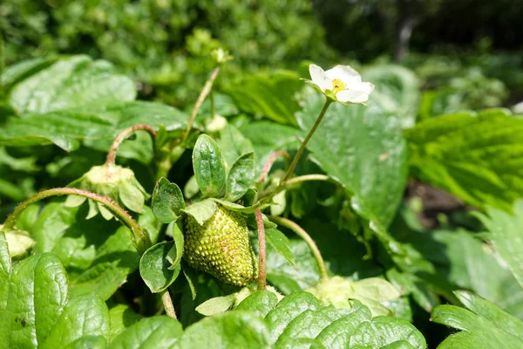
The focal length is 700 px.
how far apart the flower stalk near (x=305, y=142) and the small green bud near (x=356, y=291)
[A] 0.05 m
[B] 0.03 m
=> [A]
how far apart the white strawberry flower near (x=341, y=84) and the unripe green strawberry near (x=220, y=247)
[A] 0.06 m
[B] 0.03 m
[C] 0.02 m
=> [A]
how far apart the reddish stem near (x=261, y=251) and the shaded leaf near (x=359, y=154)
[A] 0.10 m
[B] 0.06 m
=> [A]
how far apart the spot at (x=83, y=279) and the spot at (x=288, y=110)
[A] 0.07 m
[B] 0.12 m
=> [B]
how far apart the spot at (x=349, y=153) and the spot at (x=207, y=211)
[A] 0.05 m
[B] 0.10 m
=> [B]
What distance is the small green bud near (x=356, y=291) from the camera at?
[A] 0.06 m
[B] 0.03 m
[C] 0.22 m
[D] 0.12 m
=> [C]
